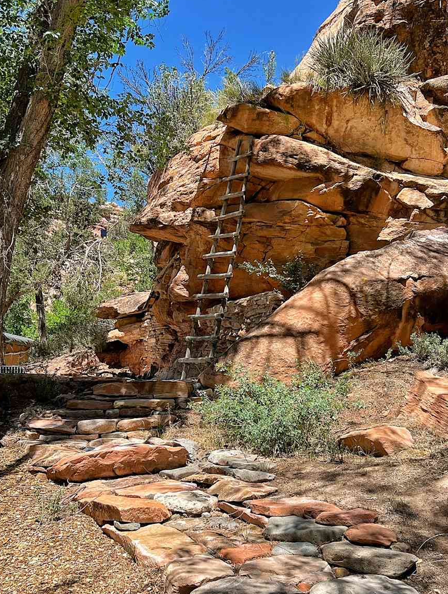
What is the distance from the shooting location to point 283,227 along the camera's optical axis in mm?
9003

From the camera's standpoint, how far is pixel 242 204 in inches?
350

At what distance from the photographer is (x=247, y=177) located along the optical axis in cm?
894

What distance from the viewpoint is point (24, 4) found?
6459 mm

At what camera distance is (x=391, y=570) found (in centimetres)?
230

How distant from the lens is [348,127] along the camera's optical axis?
29.9ft

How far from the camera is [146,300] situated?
13.2 m

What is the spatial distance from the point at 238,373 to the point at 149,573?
3.69m

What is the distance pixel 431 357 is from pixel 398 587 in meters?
4.60

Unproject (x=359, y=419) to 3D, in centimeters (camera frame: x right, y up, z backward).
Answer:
(140, -126, -506)

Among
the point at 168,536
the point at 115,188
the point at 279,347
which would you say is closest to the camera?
the point at 168,536

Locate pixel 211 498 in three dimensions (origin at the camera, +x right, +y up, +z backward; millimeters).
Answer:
(-88, -1427, -3505)

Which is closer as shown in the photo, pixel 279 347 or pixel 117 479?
pixel 117 479

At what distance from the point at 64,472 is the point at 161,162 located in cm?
433

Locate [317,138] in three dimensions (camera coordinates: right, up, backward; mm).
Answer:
(1729, 2908, -9165)

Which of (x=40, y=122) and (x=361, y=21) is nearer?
(x=40, y=122)

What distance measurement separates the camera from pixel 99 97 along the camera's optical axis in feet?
20.0

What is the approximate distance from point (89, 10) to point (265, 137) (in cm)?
402

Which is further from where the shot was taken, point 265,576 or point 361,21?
point 361,21

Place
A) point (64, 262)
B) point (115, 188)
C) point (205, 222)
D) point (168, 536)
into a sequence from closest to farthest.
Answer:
1. point (168, 536)
2. point (115, 188)
3. point (205, 222)
4. point (64, 262)

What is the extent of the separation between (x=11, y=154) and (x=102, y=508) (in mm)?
3762

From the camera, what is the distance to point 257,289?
9597 mm

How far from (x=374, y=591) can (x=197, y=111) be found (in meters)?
14.1
